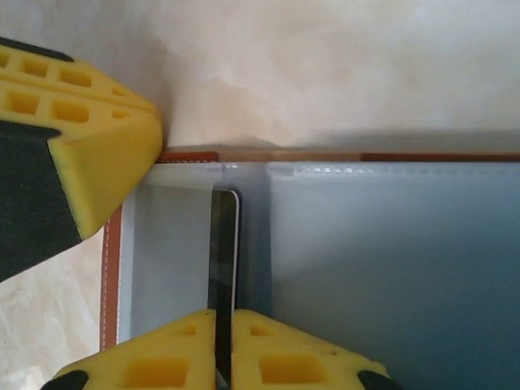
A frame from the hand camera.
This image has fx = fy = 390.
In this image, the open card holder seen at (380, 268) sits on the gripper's right.
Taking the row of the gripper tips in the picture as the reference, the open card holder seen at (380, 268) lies above it.
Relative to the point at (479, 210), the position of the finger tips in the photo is lower.
